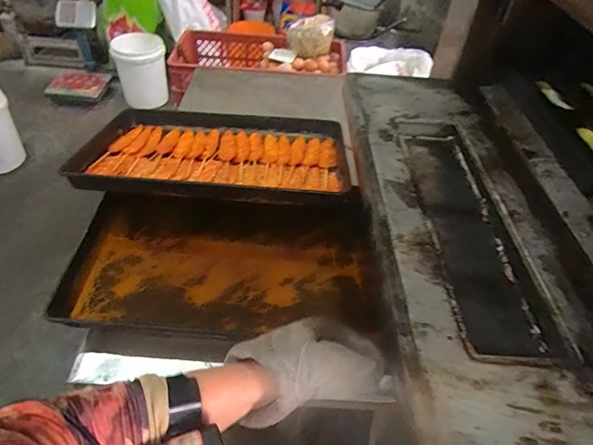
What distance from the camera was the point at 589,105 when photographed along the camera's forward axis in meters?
0.917

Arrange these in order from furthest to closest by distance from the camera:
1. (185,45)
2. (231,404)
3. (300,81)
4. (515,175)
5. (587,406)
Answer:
(185,45) > (300,81) > (515,175) > (587,406) > (231,404)

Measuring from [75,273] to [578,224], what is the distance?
88.5 centimetres

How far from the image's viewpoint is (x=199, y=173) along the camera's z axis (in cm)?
93.4

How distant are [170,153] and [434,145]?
2.031 feet

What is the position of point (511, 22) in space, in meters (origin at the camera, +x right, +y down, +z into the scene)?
(0.452, -0.422, 0.915)

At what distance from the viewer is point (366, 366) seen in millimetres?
415

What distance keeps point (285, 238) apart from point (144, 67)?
2.194 m

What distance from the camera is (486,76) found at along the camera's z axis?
100.9cm

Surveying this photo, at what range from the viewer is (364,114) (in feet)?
2.866

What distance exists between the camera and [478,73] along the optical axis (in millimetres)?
1006

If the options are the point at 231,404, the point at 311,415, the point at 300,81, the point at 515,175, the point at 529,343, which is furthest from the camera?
the point at 300,81

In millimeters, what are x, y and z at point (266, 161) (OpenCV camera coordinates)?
(-74, -150, 1015)

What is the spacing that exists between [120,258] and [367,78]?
2.256 ft

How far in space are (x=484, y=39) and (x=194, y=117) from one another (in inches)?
29.31

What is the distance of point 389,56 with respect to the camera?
5.685ft

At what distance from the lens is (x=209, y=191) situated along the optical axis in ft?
2.758

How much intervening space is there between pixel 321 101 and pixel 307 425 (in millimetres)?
1112

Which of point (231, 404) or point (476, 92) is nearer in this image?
point (231, 404)

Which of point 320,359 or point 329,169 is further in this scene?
point 329,169

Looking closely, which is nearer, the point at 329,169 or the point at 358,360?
the point at 358,360

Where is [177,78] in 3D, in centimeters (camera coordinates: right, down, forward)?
(-48.5, -58.2, 167.2)

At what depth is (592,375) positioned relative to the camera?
0.493 meters
